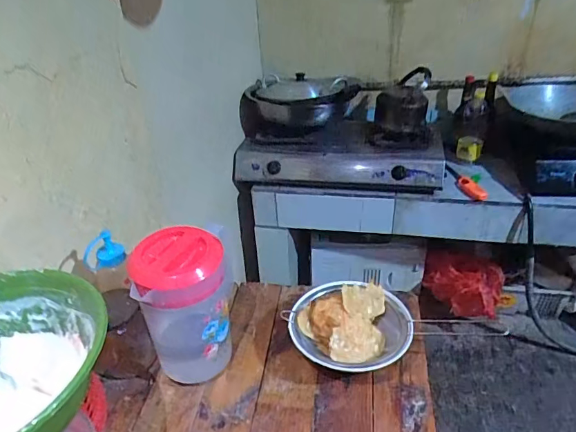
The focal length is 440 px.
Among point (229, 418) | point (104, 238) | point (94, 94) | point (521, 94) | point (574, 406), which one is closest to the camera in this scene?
point (229, 418)

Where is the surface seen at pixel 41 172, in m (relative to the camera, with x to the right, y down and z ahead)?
(-0.405, -0.072, 0.721)

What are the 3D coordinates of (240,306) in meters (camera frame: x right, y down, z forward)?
(-0.091, 0.171, 0.836)

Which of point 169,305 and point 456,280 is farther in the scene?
point 456,280

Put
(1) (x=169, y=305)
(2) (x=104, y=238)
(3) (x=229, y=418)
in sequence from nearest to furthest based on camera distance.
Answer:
(1) (x=169, y=305), (3) (x=229, y=418), (2) (x=104, y=238)

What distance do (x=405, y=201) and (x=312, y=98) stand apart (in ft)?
1.853

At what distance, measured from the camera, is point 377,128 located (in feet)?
5.715

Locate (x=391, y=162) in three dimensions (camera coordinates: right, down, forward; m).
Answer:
(0.377, -0.195, 1.605)

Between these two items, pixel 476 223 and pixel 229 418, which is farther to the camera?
pixel 476 223

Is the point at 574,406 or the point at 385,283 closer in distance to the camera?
the point at 574,406

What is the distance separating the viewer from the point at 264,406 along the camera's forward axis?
668 millimetres

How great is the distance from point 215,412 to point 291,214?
106.3 cm

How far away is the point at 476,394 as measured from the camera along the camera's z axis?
1.539 meters

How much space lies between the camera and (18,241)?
65.6 cm

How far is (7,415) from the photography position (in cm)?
44.2

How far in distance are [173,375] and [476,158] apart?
1.536 m

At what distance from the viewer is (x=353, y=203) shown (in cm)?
159.1

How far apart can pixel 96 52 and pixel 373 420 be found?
2.864 ft

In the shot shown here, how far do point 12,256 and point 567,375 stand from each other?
181.8 centimetres

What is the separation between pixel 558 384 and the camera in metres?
1.597

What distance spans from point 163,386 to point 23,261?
0.288 m

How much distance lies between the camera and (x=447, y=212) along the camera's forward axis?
155.3 cm

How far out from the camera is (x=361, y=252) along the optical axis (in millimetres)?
1817
